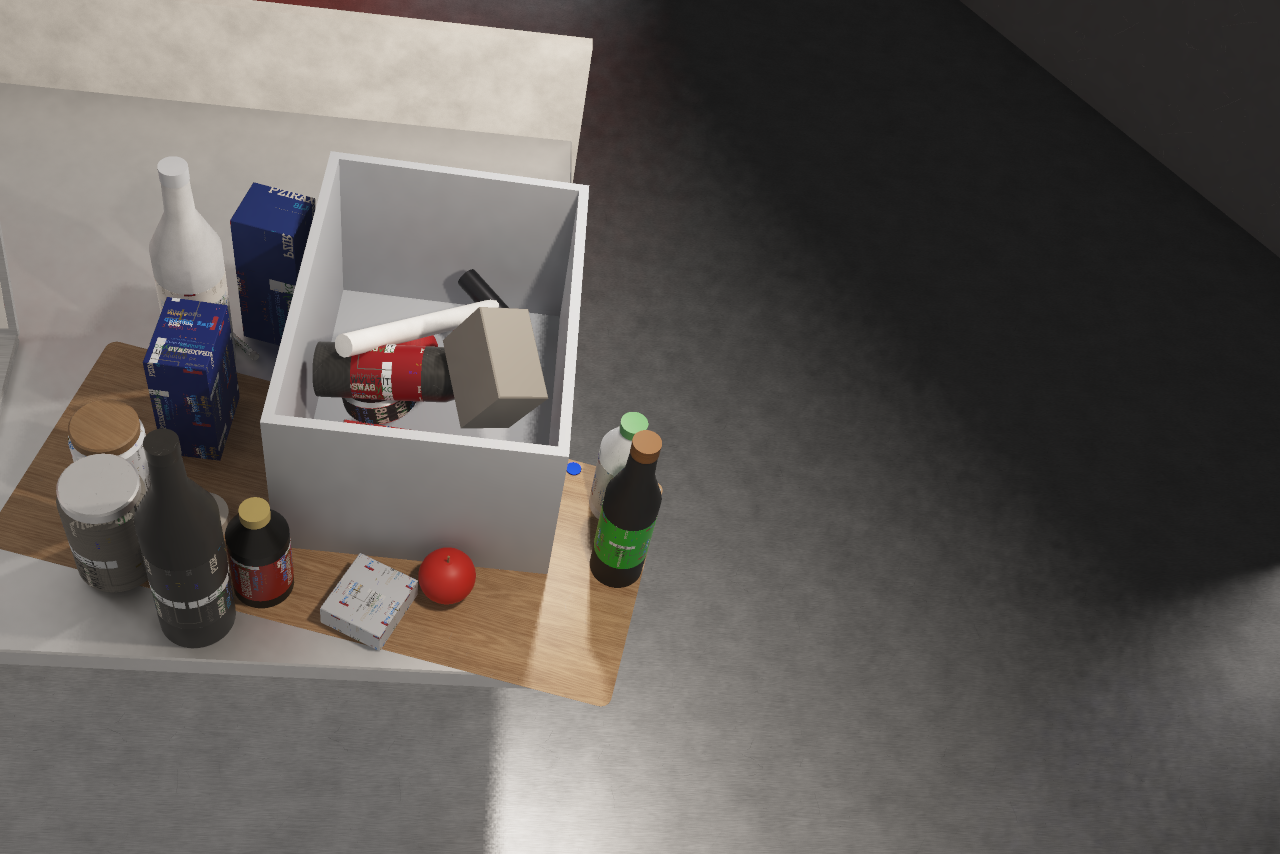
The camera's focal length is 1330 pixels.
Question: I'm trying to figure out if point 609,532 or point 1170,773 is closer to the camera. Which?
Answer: point 609,532

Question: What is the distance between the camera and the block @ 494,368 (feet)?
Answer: 4.4 feet

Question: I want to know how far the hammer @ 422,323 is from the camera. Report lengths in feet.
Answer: 4.9 feet

